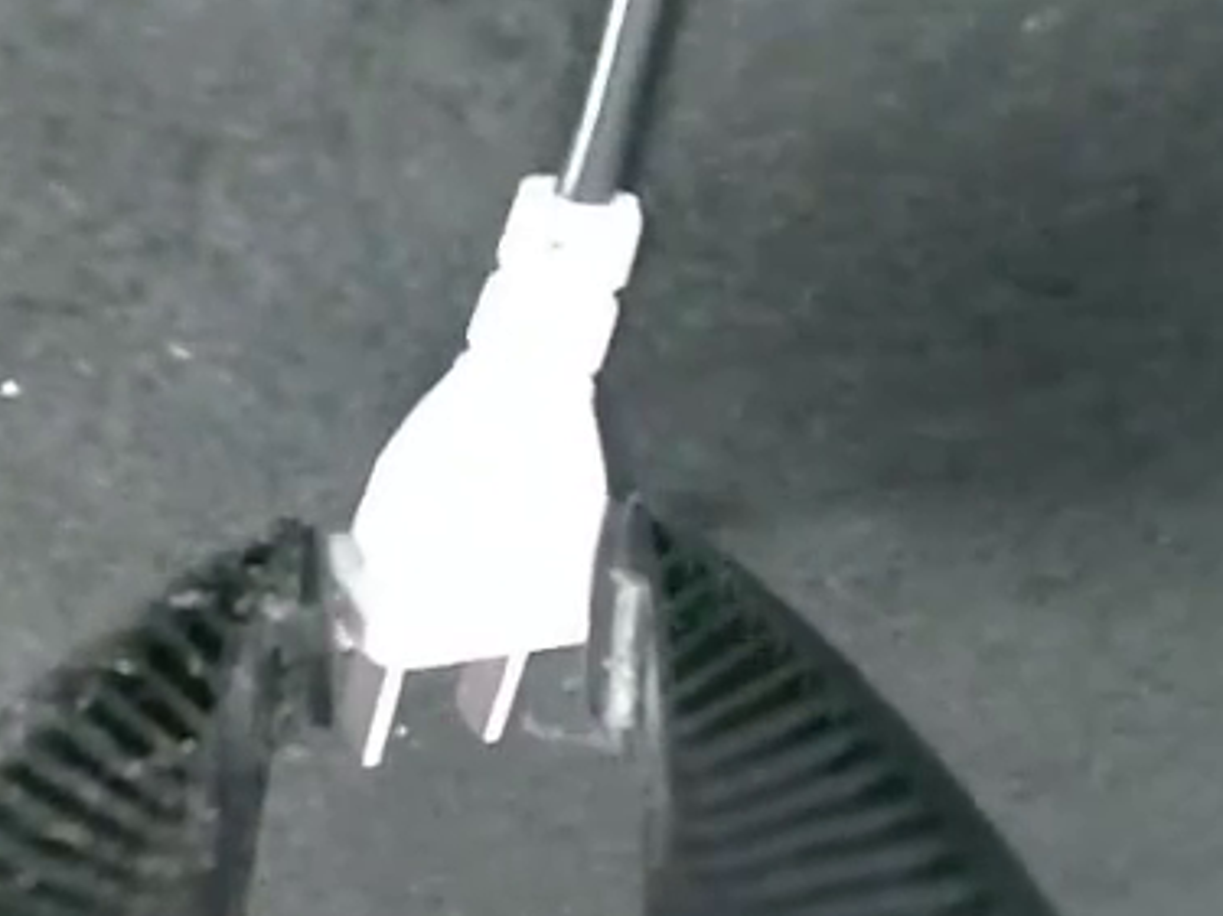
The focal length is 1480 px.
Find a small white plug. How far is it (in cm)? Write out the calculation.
Location: (464, 562)
Opposite edges: (381, 459), (606, 493)
Span in the image = √((606 - 381)² + (493 - 459)²) = 228 px
Actual span ≈ 1.9 cm
Depth = focal length · actual span / span in the image = 1480 · 1.9 / 228 = 12.3 cm
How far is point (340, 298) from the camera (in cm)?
12.0
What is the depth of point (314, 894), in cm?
16.3
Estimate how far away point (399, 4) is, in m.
0.106
